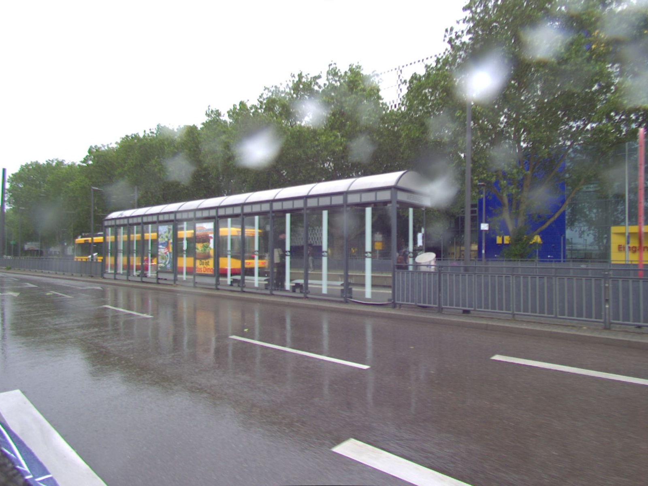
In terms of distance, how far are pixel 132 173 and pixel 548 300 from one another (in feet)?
182

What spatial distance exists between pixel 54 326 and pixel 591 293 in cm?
985

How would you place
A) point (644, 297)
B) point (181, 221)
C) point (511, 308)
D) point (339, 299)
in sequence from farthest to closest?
point (181, 221) > point (339, 299) > point (511, 308) > point (644, 297)

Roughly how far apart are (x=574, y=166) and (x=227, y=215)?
2585 cm

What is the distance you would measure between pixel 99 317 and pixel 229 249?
4.61 metres

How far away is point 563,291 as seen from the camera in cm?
674

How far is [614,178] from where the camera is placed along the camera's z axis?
97.9 feet

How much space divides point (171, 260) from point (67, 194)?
6448cm

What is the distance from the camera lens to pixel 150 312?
17161 mm

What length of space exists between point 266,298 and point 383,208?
4024mm

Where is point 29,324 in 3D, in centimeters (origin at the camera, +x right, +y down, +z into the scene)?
(-616, 165, 857)

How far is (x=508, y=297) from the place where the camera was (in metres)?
7.32

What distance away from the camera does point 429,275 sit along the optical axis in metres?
8.34

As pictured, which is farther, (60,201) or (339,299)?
(60,201)

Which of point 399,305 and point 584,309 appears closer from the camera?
point 584,309

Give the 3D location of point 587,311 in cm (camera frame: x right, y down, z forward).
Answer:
(427, 107, 648)

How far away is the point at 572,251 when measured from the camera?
49.3 m

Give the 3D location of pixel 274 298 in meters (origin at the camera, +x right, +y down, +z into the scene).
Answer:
(-1.38, 1.51, 11.35)

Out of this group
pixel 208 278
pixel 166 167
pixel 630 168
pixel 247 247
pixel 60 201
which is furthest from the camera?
pixel 60 201

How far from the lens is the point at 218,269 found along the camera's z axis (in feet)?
44.5

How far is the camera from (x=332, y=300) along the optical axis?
10133 millimetres

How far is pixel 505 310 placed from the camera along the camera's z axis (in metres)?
7.32

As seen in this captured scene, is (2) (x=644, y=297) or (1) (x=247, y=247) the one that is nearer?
(2) (x=644, y=297)
